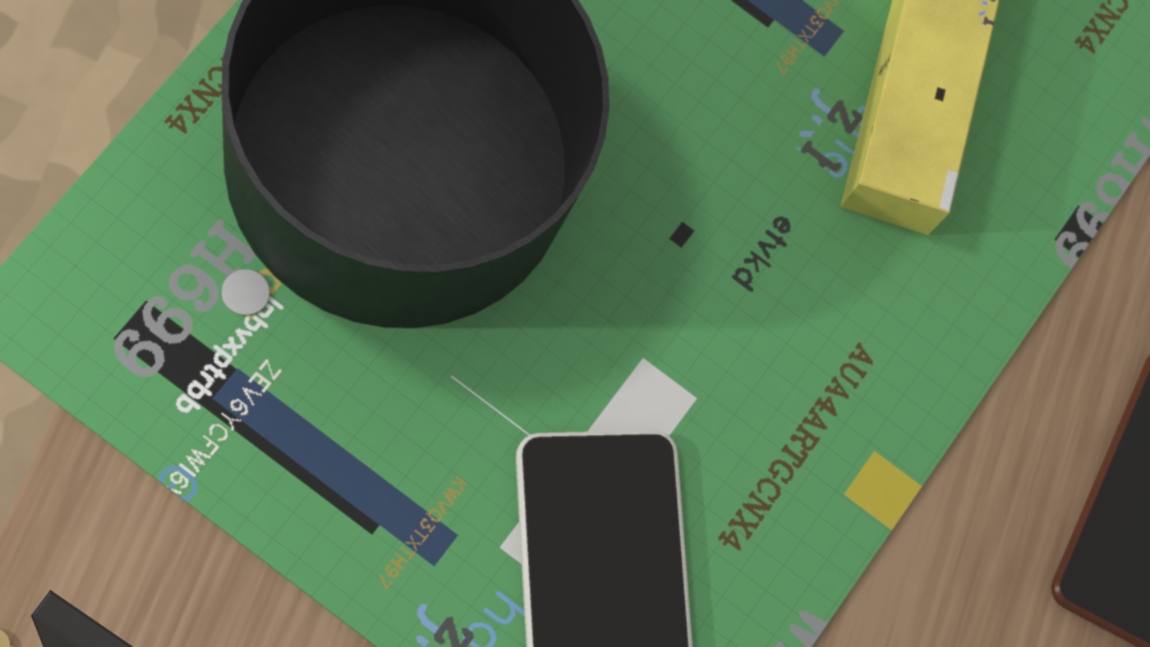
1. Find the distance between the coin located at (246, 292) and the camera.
That's 105.9 centimetres.
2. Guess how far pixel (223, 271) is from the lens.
I'd estimate 106.3 centimetres.
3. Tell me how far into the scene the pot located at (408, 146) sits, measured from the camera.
Roughly 109.0 centimetres from the viewpoint.
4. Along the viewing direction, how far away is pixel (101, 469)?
It's roughly 103.0 centimetres from the lens.
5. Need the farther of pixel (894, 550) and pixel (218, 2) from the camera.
Pixel (218, 2), it's more distant.
